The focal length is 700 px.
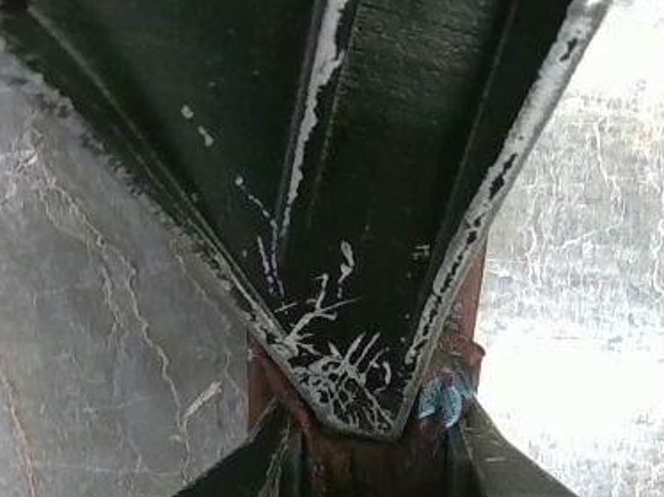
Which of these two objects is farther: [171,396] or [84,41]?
[171,396]

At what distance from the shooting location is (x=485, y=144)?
0.264 feet

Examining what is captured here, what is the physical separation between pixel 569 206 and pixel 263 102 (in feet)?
0.292

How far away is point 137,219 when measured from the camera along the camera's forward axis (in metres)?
0.154

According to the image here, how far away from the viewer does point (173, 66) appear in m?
0.083

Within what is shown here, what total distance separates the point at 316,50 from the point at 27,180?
0.097 m

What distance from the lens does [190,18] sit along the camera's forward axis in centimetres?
8.0

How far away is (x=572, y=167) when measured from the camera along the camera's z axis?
0.149 m

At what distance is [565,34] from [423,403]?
0.219ft

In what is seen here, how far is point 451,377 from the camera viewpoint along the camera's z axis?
0.122 metres

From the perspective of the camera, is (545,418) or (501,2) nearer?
(501,2)

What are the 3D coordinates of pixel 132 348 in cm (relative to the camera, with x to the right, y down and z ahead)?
(-4.4, 2.3, 15.7)

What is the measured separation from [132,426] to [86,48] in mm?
101

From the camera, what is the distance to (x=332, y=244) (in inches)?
3.66

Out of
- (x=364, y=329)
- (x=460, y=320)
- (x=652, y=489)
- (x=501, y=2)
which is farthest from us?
(x=652, y=489)

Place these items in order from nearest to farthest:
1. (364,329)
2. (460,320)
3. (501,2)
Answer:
(501,2) → (364,329) → (460,320)

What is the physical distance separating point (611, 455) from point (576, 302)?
39mm

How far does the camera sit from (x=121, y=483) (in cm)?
16.2

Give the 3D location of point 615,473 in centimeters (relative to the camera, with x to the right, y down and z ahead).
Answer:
(6.7, 5.3, 15.7)

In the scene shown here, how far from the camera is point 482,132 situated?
0.264 ft

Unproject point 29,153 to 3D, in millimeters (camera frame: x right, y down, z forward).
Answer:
(-63, -19, 153)

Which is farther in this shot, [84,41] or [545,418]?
[545,418]
